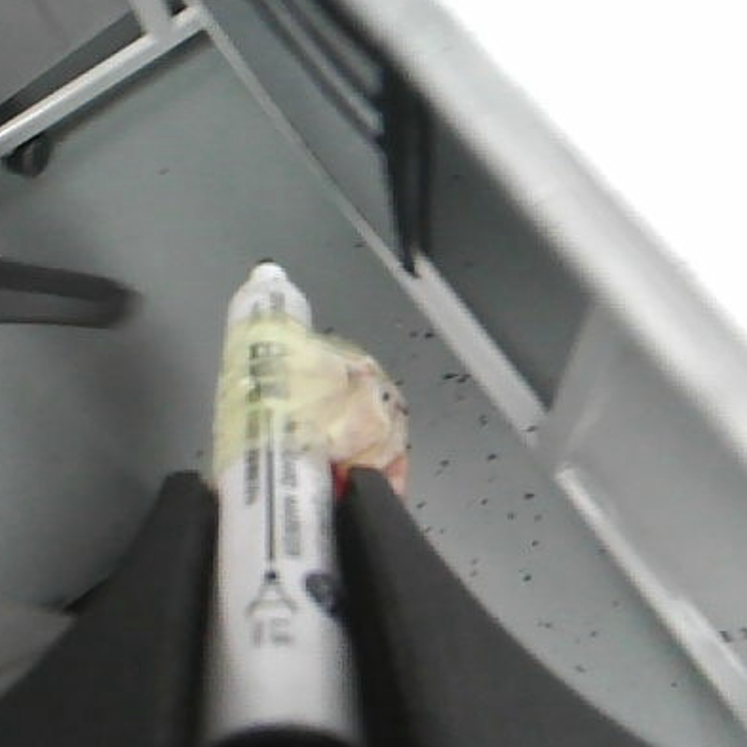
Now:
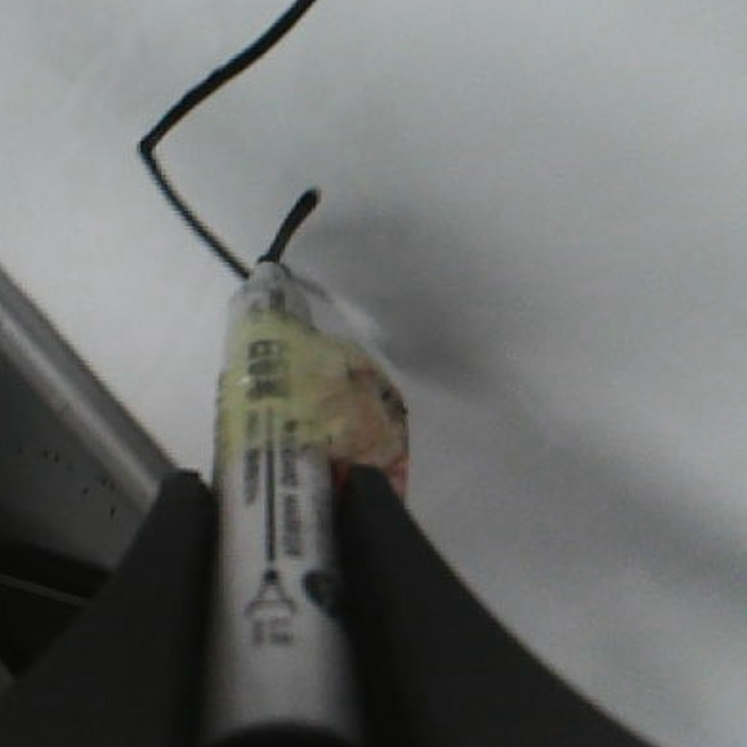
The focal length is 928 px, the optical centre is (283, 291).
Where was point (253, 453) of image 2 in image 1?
moved
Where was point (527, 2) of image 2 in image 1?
out of view
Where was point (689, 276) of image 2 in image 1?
out of view
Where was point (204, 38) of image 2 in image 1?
out of view
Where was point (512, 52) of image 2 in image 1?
out of view
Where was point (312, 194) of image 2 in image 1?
out of view
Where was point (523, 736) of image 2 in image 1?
on the gripper
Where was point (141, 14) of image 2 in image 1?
out of view
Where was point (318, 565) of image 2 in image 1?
moved
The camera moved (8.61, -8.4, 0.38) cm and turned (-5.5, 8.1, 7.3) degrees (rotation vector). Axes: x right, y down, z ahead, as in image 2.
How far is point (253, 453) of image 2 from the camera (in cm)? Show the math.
In image 1: it moved, so can't triangulate
Estimated depth ≈ 10.7 cm
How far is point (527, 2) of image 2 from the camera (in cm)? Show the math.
In image 1: out of view, so can't triangulate
Estimated depth ≈ 14.9 cm
